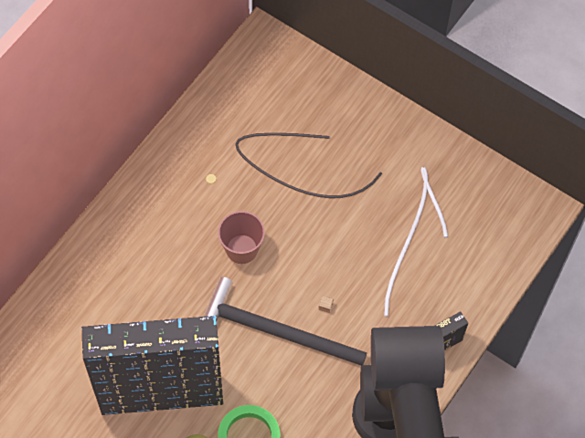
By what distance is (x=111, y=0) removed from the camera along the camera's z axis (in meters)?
2.398

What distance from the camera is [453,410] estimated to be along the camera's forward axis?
3.498 m

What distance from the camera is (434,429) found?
219.5 centimetres

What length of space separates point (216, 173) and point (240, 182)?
4.9 cm

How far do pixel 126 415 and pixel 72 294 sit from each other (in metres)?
0.247

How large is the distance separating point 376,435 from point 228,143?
62.8 cm

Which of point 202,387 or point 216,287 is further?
point 216,287

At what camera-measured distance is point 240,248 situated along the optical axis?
105.62 inches

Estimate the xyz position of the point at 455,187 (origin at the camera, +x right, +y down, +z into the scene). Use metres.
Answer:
(0.300, -0.058, 2.745)

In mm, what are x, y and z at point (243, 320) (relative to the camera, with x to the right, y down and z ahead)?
(-85, 178, 2605)

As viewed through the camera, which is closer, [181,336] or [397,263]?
[181,336]

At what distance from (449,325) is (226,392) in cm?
40.0

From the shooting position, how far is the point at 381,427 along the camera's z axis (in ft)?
8.232

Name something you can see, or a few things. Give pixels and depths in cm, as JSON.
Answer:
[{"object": "hammer", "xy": [277, 327], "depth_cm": 259.8}]

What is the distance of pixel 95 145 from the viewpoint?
2679mm

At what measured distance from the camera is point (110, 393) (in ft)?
8.047

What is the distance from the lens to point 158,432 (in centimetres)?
254.2

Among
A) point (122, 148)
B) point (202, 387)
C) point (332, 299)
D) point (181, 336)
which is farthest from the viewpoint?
point (122, 148)
